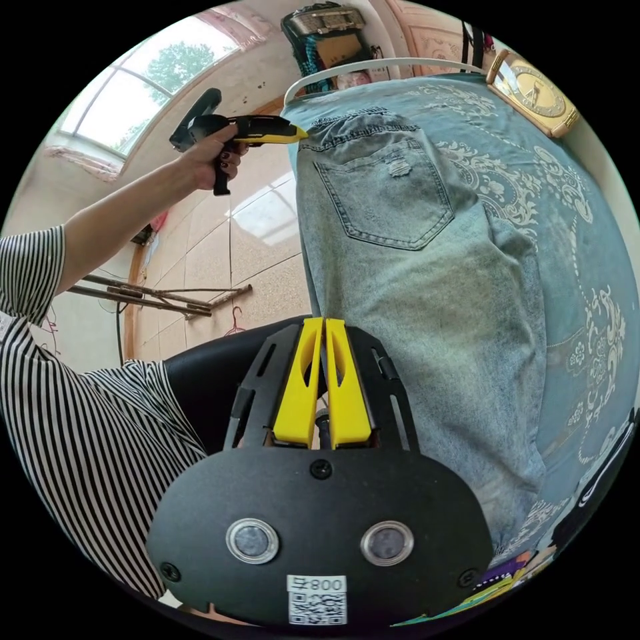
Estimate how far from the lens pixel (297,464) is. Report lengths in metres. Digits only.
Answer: 0.045
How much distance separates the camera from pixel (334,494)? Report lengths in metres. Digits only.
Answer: 0.038
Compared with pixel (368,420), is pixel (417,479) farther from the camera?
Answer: no
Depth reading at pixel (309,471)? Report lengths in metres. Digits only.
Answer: 0.043
